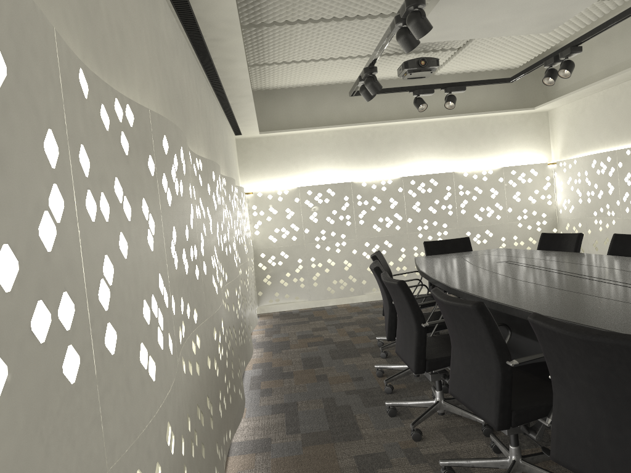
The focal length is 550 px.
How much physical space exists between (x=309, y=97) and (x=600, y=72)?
3025 mm

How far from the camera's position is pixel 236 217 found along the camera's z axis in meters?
4.07

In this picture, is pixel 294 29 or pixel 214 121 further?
pixel 294 29

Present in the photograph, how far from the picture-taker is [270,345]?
4.73m

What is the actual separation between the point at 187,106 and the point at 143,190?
1.39 m

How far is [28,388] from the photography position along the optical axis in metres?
0.61

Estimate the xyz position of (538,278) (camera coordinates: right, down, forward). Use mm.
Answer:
(1138, 216, 2792)

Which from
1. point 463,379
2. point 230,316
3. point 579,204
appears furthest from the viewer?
point 579,204

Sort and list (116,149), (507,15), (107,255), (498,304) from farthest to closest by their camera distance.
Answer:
(507,15), (498,304), (116,149), (107,255)

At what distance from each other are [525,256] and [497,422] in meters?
2.17

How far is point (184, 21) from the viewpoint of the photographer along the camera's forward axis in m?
2.47

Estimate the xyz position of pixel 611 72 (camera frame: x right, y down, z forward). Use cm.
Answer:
(285, -157, 525)

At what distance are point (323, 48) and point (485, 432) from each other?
3.38m

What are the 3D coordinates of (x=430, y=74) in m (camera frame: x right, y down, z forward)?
(1.06, -1.49, 5.04)

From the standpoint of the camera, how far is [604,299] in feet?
6.99

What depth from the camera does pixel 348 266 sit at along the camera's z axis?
251 inches

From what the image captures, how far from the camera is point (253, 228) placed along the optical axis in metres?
6.14

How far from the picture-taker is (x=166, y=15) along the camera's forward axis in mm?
2173

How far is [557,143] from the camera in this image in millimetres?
6351

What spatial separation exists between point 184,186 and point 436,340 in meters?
1.66

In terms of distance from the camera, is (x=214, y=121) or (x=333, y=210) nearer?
(x=214, y=121)

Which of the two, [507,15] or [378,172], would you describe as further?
[378,172]

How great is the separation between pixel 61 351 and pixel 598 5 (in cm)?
480
